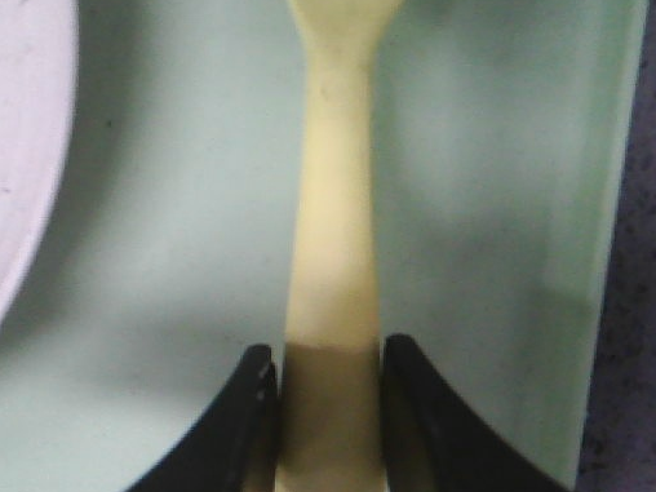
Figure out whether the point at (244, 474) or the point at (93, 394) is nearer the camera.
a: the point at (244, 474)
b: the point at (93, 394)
a

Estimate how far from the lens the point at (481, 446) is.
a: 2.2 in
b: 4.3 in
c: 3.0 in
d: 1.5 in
c

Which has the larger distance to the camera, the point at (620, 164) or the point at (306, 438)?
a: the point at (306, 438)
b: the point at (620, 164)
b

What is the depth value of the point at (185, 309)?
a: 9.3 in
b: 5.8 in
b

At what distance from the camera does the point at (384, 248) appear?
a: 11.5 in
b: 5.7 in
b

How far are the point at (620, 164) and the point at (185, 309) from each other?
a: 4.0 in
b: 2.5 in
a

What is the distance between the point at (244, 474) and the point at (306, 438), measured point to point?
0.6 in

